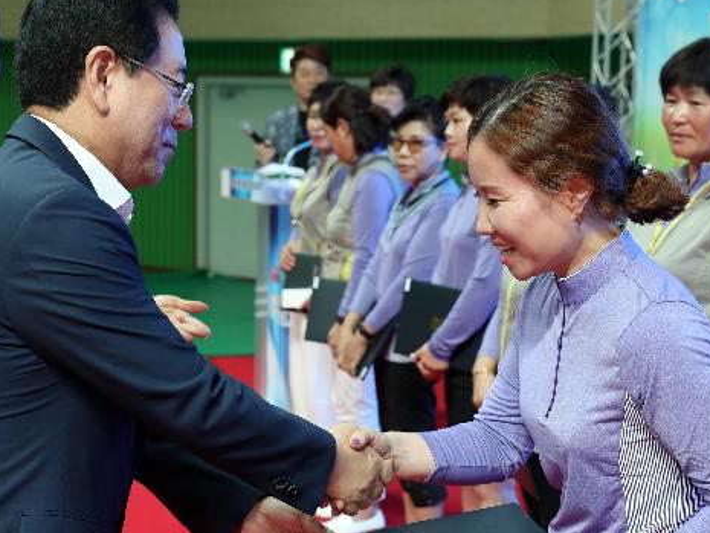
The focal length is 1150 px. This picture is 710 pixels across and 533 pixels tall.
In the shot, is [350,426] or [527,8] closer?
[350,426]

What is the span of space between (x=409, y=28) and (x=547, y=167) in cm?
844

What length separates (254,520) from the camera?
5.85 ft

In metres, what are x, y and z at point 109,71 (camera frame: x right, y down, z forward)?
(-0.33, -0.26, 1.51)

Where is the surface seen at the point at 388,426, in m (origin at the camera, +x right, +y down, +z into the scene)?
(0.12, 0.56, 3.99)

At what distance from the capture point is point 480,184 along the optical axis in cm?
170

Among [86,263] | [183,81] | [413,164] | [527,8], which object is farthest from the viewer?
[527,8]

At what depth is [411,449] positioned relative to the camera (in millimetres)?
1866

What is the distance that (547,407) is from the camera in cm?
173

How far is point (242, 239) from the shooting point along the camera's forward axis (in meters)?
11.1

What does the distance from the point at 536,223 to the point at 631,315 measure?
0.19 m

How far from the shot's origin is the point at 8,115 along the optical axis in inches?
463

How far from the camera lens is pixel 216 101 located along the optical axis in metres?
11.1

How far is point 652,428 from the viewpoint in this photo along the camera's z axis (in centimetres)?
161

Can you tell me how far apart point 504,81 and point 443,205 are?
0.53 m

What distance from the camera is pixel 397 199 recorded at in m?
4.26

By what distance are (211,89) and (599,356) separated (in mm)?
9781

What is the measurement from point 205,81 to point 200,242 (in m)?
1.58

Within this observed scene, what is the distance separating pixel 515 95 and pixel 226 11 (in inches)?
363

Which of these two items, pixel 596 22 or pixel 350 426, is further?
pixel 596 22

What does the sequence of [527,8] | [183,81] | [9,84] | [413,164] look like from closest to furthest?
1. [183,81]
2. [413,164]
3. [527,8]
4. [9,84]

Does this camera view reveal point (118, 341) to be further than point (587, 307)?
No

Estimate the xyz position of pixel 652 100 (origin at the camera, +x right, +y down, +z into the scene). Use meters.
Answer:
(1.51, -0.84, 5.87)
